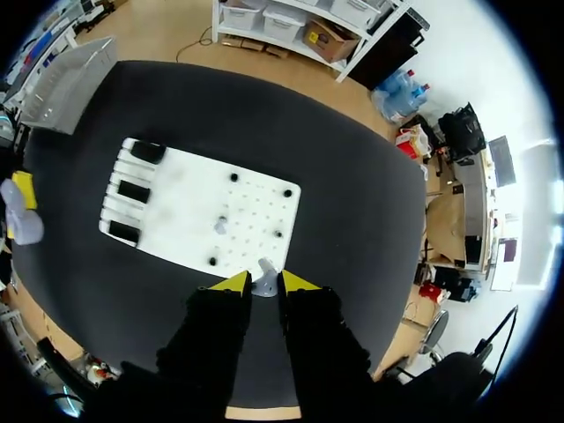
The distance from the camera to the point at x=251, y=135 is 0.28 m.
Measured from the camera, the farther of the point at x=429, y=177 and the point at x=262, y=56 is the point at x=429, y=177.
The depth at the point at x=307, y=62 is 1.25 m.
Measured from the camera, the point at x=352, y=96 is 1.31 m away.
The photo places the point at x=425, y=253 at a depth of 0.93 m.
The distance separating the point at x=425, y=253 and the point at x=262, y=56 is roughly 1.93 m.
